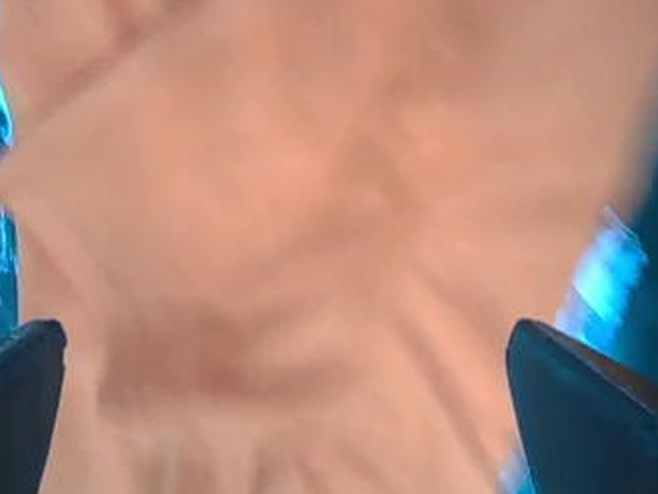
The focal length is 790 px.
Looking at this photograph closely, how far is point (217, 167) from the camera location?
0.277 meters

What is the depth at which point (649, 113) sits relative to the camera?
0.246 m

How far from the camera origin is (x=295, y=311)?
0.945ft

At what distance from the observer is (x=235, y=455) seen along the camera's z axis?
330 mm

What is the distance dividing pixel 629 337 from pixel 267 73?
0.155m

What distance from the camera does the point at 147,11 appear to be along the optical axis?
261 millimetres

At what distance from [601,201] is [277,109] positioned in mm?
112

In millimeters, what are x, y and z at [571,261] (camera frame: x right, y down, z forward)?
(82, 5, 271)

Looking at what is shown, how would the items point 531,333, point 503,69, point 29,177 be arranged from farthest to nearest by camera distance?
point 29,177
point 503,69
point 531,333

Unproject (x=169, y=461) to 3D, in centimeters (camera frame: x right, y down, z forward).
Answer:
(-7.0, 9.3, 34.1)

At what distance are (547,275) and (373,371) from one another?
0.235 ft

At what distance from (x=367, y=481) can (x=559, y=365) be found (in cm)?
21.5

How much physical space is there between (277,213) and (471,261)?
0.070m

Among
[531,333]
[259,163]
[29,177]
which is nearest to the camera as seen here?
[531,333]

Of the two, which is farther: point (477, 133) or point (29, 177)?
point (29, 177)

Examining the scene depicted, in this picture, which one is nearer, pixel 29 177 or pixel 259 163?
pixel 259 163

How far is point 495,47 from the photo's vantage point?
24.7cm

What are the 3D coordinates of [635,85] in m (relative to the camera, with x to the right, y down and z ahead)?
(0.094, -0.050, 0.243)

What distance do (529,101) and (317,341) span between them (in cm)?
11.3

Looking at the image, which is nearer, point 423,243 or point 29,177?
point 423,243

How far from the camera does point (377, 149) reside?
0.871ft

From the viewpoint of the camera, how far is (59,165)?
292 millimetres

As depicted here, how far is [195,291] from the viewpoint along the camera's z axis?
0.971 ft
